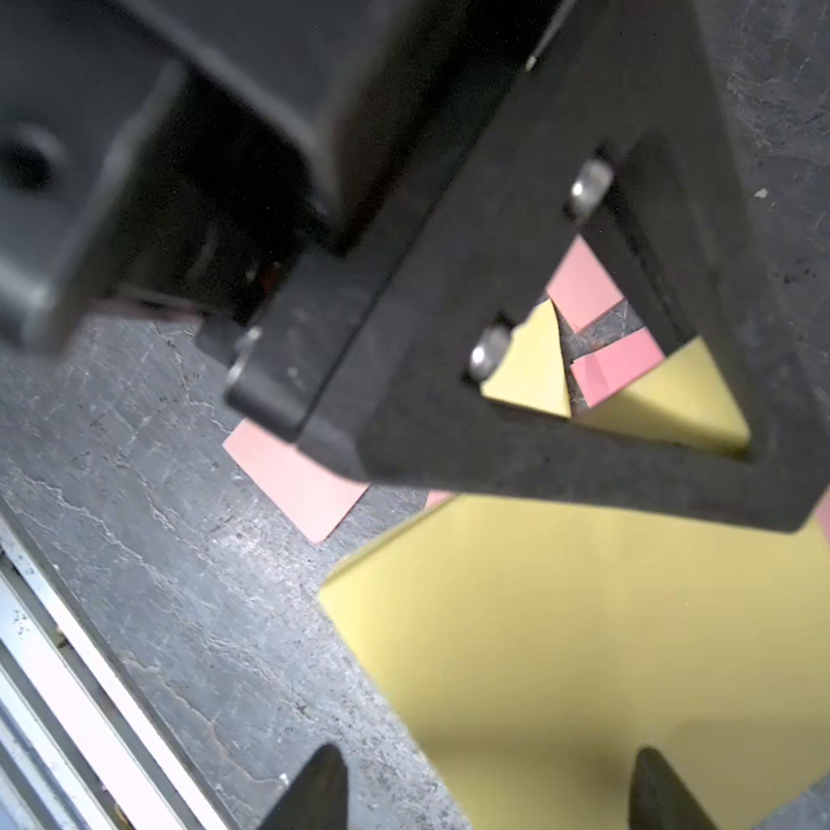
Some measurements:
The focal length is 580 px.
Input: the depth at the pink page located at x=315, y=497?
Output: 306 mm
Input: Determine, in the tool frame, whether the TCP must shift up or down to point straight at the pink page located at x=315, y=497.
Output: down
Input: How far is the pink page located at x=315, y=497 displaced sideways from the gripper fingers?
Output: 97 mm to the left
